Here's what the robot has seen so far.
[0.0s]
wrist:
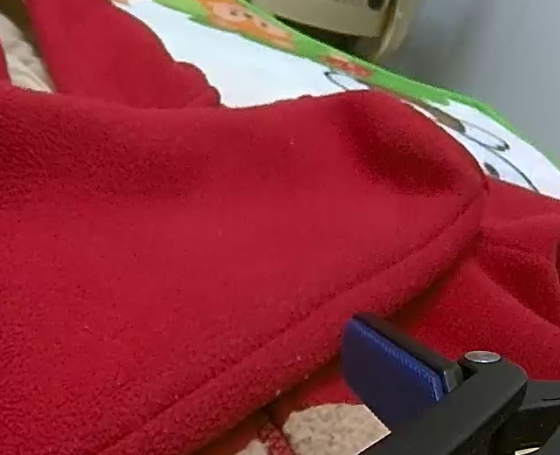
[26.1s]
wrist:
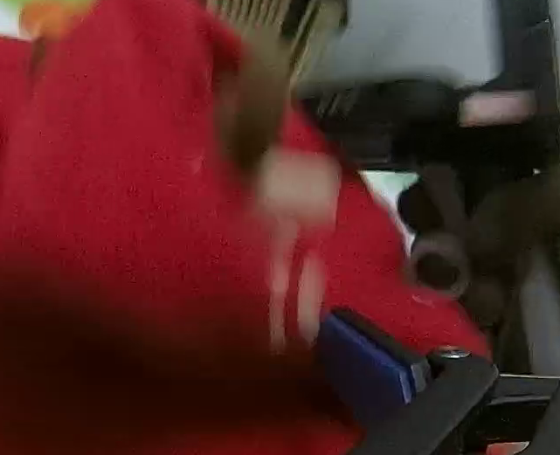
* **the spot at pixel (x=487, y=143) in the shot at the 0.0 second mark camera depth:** 515 millimetres
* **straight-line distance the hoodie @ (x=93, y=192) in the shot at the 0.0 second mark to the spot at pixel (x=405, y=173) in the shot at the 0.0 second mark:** 116 millimetres
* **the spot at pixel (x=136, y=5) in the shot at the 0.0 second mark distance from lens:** 569 millimetres
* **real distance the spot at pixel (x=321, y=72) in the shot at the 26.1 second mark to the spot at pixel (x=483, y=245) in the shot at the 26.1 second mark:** 1405 millimetres
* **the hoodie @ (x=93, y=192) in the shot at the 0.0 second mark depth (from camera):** 160 millimetres
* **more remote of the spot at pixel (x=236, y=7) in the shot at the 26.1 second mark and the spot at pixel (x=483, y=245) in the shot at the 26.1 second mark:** the spot at pixel (x=236, y=7) in the shot at the 26.1 second mark
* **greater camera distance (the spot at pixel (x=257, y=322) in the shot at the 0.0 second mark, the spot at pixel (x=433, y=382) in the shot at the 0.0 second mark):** the spot at pixel (x=257, y=322) in the shot at the 0.0 second mark
